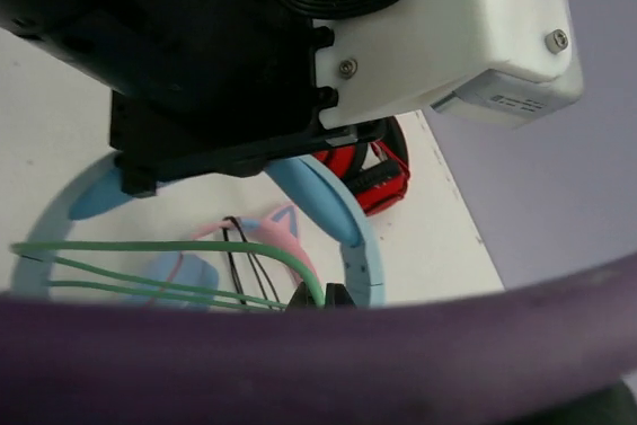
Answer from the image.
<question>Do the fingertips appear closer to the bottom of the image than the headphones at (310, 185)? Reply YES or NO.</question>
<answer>YES</answer>
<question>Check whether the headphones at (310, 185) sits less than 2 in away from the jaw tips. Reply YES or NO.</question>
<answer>NO</answer>
